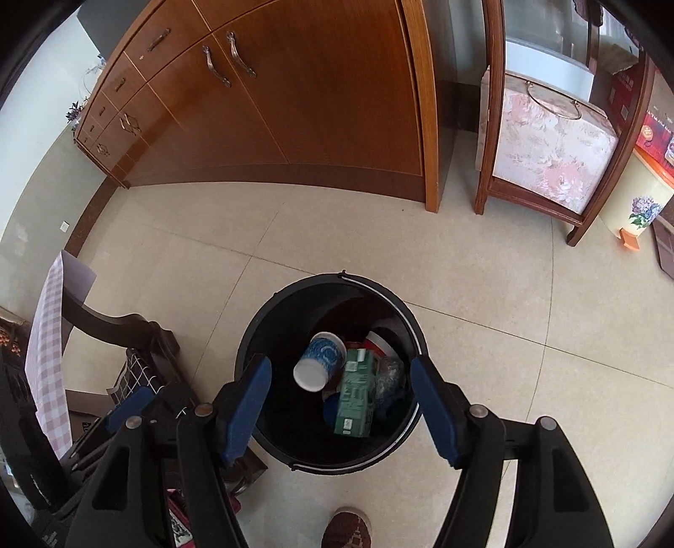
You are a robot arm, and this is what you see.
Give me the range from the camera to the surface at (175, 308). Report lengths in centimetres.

72.3 centimetres

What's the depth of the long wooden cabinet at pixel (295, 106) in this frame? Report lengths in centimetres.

45.6 centimetres

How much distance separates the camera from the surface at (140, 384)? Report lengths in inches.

19.3 inches

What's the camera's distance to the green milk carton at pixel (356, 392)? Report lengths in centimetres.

36.5 centimetres

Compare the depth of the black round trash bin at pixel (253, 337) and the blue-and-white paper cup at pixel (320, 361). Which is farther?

The blue-and-white paper cup

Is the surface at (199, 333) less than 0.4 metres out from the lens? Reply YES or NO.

NO

